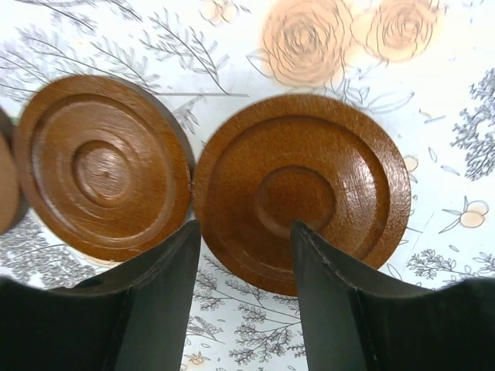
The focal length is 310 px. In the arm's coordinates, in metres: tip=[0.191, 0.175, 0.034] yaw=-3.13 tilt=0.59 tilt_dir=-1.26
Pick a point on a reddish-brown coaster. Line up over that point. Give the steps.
Reddish-brown coaster: at (102, 160)
Going straight down, the gripper lands at: (251, 214)
Offset right in the picture: about -0.088 m
Offset up in the picture: about 0.026 m
Picture right, in the arm's axes = (cos(yaw), sin(yaw)) = (cos(-3.13), sin(-3.13)) = (-1.000, -0.012)
Picture up, in the arm's axes = (-sin(yaw), cos(yaw)) = (0.012, -1.000)
Move = offset right * picture right + offset up * picture up = -0.088 * (-1.000, -0.012) + 0.026 * (0.012, -1.000) = (0.088, -0.025) m
Target = tip + move = (0.191, 0.175) + (0.088, -0.025) = (0.279, 0.150) m
Distance to move = sqrt(0.088^2 + (-0.025)^2) = 0.091 m
Lined up before moving (within 0.02 m)? 0.091 >= 0.02, so no
